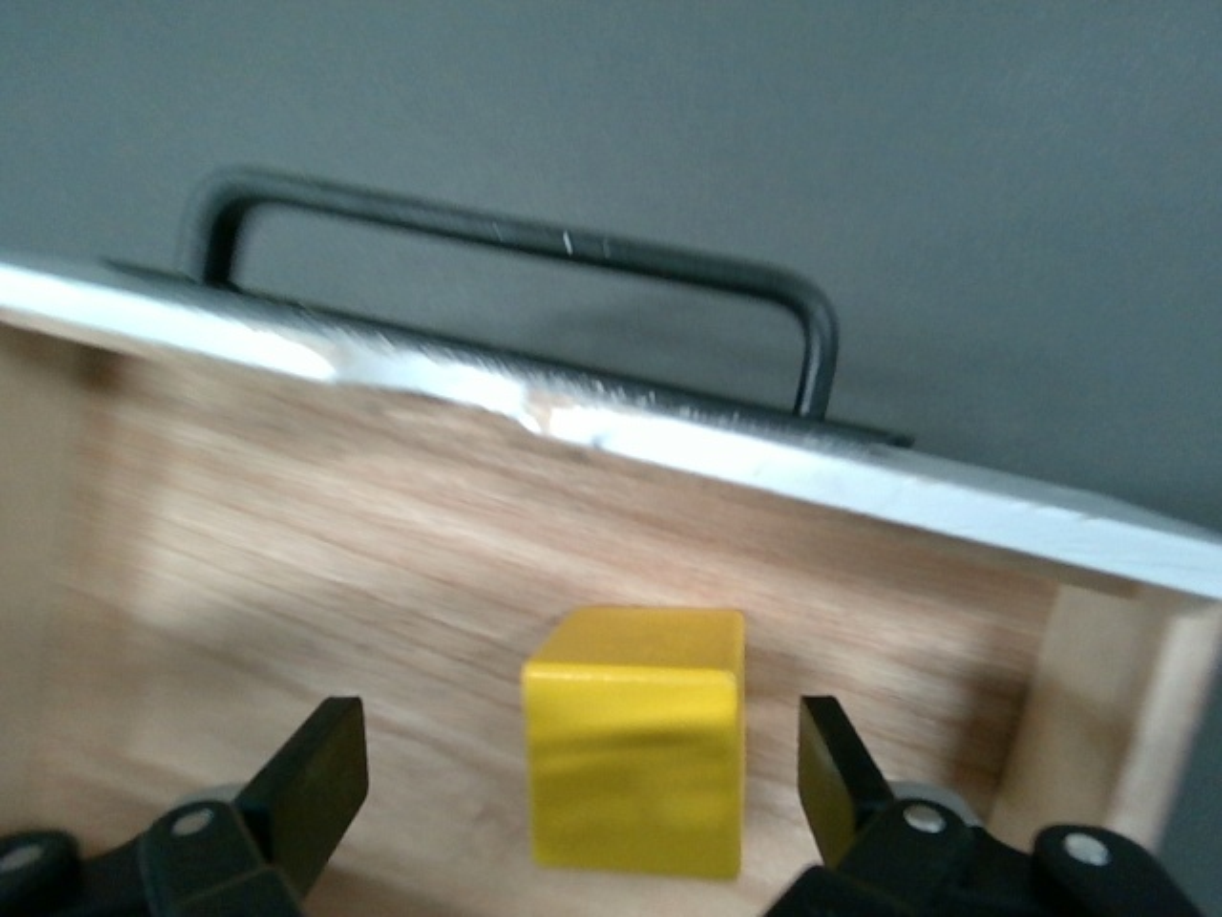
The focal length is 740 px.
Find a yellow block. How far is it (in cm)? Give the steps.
Location: (634, 767)
Endpoints: (527, 743), (745, 743)
Size in the image = 745 − 527 = 218 px
Physical size ≈ 4.6 cm
Distance = focal length × physical size / size in the image = 740 × 4.6 / 218 = 15.6 cm
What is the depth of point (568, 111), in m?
0.308
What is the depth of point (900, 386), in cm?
30.1
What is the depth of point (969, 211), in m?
0.287
